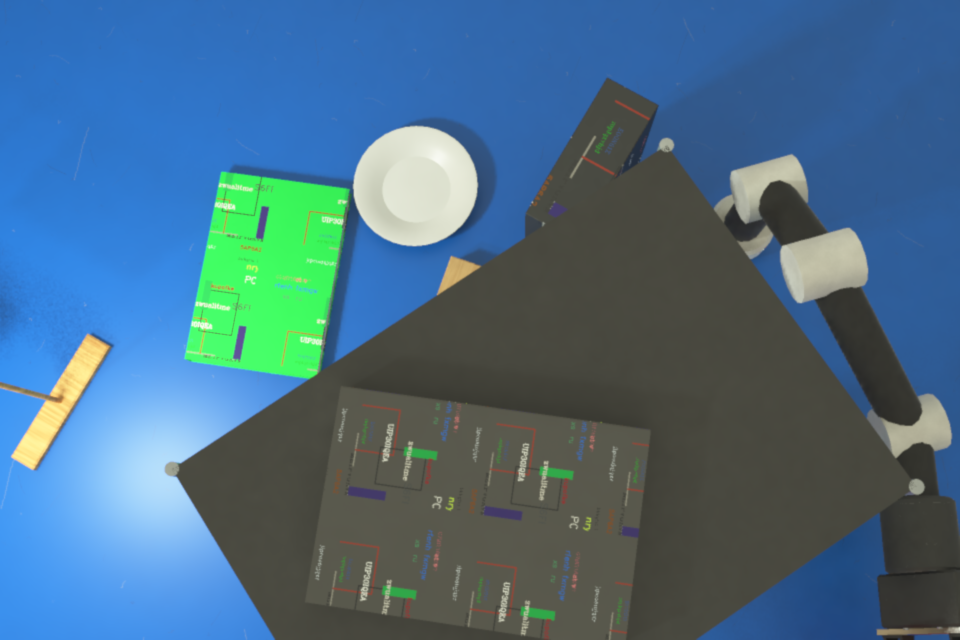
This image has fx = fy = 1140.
Input: Not the pixel distance, the real one: how far is the plate at (415, 186) from pixel (293, 186)?
[A] 0.14m [B] 0.07m
Output: A
Input: depth from camera for the book at (269, 275)
[A] 1.29m [B] 0.84m [C] 0.54m [D] 1.99m
Output: A
Input: Check which of pixel (293, 186) and pixel (627, 216) is farther from the camera.
[A] pixel (293, 186) [B] pixel (627, 216)
Output: A
Input: Let me check the distance from pixel (378, 324) to the book at (269, 275).
[A] 0.14m [B] 0.22m
Output: A
Input: How far is pixel (716, 486) from where the picture was taken?
[A] 1.61m [B] 0.74m
Output: B
Input: So how far away from us is the plate at (415, 186) in this picture?
[A] 1.32m [B] 2.72m
Output: A
Input: Estimate the distance between the camera and pixel (901, 593).
[A] 2.28m [B] 1.07m
Output: B
